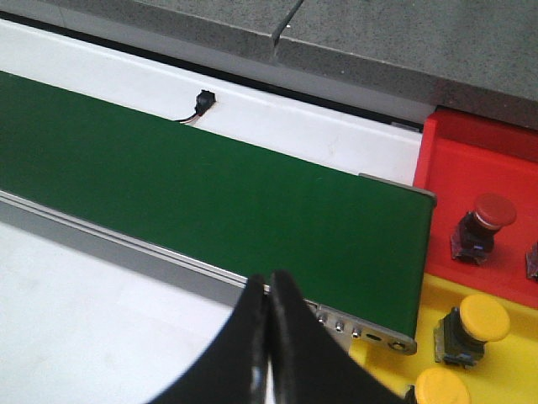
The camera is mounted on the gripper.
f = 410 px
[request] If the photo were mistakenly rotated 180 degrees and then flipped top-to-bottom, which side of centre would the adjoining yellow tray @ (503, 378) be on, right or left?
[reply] left
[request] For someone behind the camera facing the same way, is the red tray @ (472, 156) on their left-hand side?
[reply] no
